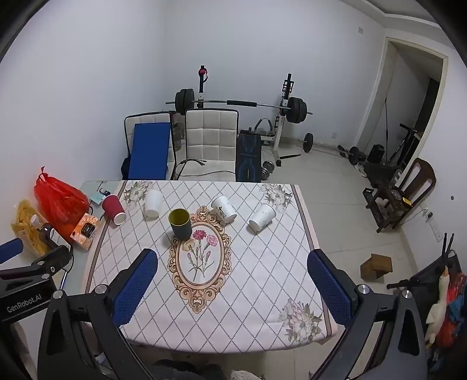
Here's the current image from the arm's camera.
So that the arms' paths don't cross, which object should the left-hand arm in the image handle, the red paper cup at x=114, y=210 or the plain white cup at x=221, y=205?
the red paper cup
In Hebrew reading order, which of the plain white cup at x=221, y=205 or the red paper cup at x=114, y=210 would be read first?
the plain white cup
